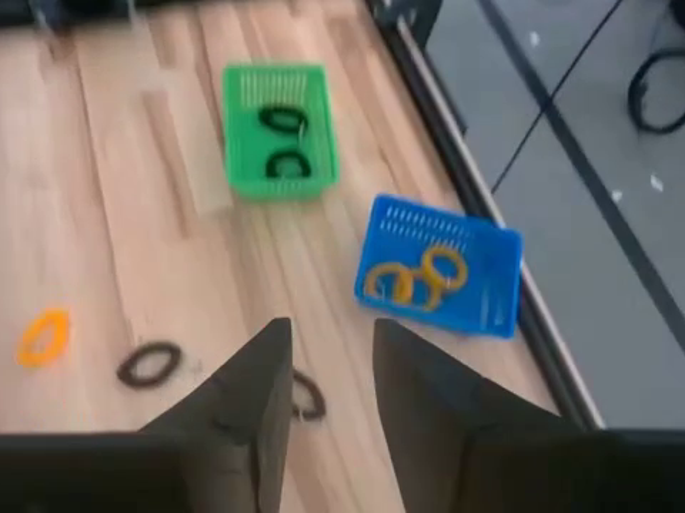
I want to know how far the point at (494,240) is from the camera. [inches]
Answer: 19.5
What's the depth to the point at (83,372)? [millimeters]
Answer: 407
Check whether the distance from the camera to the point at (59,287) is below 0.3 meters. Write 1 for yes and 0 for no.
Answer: 0
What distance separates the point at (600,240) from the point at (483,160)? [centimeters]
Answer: 46.7
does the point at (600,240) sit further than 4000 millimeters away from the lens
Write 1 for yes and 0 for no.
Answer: 0
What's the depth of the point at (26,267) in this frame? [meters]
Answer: 0.432
